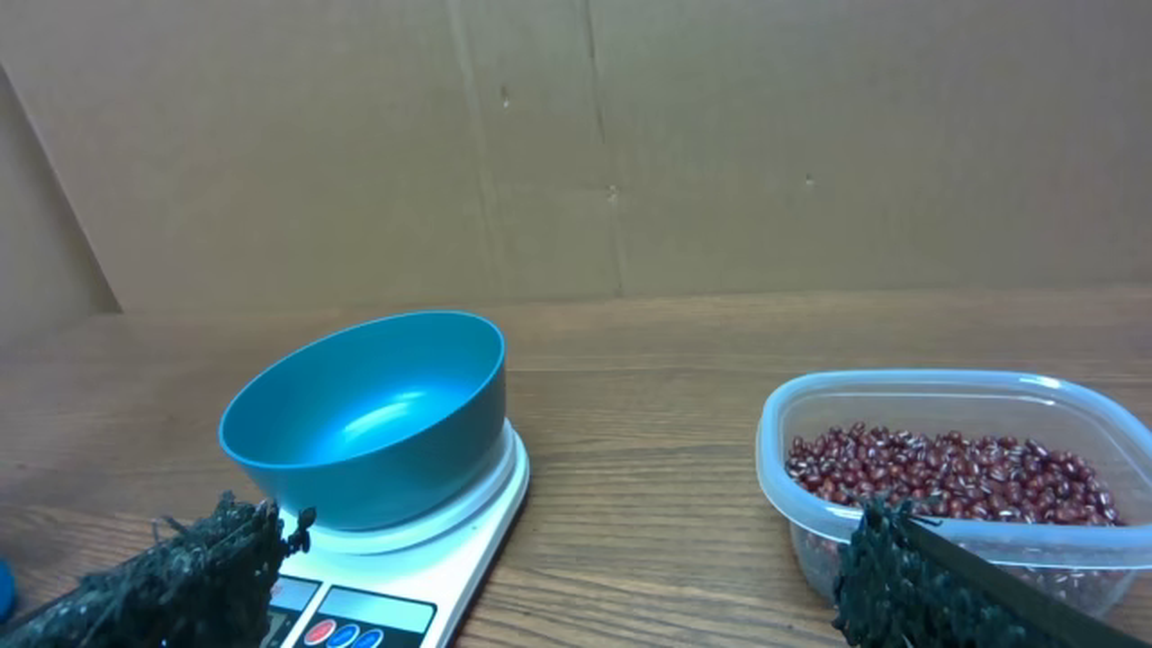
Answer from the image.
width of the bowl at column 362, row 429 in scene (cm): 13.9
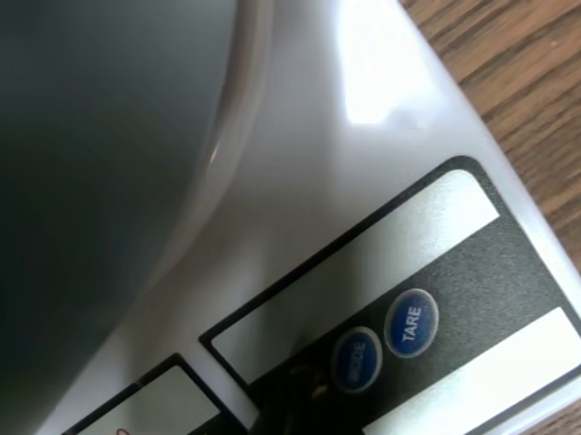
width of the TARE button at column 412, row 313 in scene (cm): 1.1
